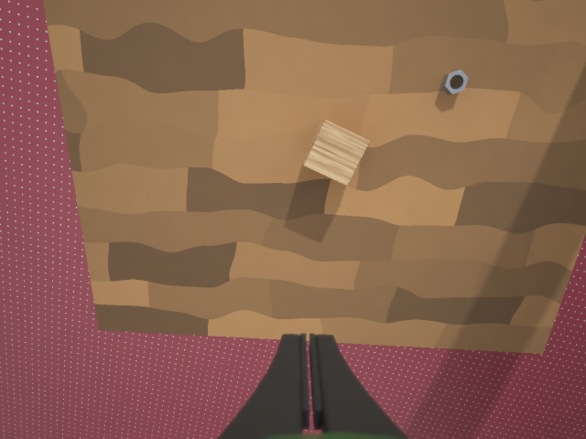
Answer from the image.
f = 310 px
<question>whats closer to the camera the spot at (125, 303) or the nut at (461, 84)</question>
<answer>the nut at (461, 84)</answer>
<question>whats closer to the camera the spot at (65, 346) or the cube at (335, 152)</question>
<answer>the cube at (335, 152)</answer>
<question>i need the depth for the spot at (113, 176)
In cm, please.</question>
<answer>34.5 cm</answer>
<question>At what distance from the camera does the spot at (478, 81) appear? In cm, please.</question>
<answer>30.8 cm</answer>
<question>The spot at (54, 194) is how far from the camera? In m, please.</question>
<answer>0.354 m</answer>
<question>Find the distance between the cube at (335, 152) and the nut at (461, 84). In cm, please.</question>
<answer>14.2 cm</answer>
